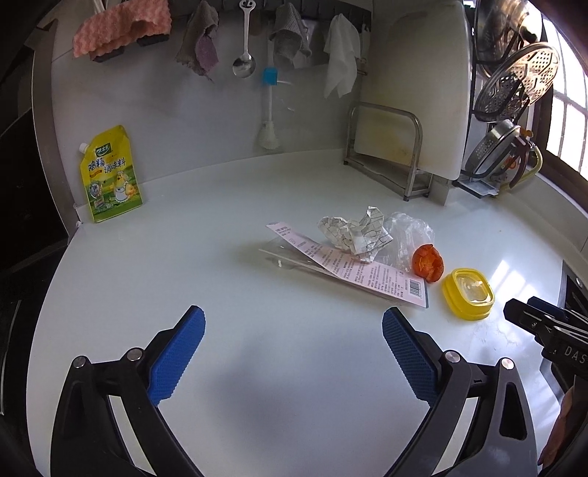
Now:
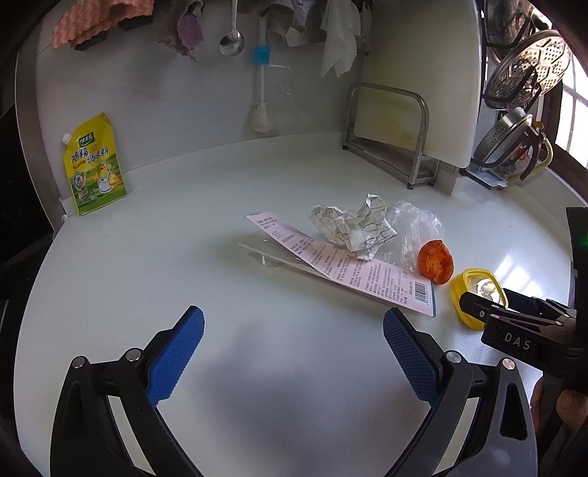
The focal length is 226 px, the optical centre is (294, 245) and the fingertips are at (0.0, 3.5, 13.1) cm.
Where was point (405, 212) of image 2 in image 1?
[400, 221]
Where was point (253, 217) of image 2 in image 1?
[271, 226]
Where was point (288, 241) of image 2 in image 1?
[302, 246]
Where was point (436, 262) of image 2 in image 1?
[428, 264]
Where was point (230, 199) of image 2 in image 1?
[245, 211]
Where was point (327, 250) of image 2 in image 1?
[334, 254]
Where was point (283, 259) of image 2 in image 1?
[298, 262]
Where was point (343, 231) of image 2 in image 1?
[347, 237]
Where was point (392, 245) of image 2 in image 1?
[389, 249]
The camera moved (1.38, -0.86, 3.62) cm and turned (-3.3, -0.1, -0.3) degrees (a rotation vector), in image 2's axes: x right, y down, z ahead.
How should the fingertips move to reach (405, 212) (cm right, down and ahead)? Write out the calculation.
In image 1: (400, 221)
Lens distortion: small
With the camera's turn undone = (400, 221) rotated by (3.3, 0.1, 0.3) degrees = (401, 208)
Parallax in x = 401 − 405 = -4 px, too small to triangulate
Depth ≈ 22.3 cm
Right of the camera ≈ 12.1 cm
Down from the camera ≈ -3.6 cm
From the fingertips = (right, down, depth) − fingertips = (12.1, -3.6, 22.3) − (0.0, 3.5, 13.1) = (12.1, -7.1, 9.2) cm
Between the fingers? no
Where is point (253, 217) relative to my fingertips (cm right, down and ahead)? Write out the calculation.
In image 1: (271, 226)
Lens distortion: too large to triangulate
Depth ≈ 20.0 cm
Right of the camera = (x − centre x) × depth ÷ focal length = (253 − 294) × 20.0 ÷ 226 = -3.6 cm
Down from the camera = (y − centre y) × depth ÷ focal length = (217 − 245) × 20.0 ÷ 226 = -2.5 cm
From the fingertips = (right, down, depth) − fingertips = (-3.6, -2.5, 20.0) − (0.0, 3.5, 13.1) = (-3.6, -6.0, 6.9) cm
Between the fingers? no
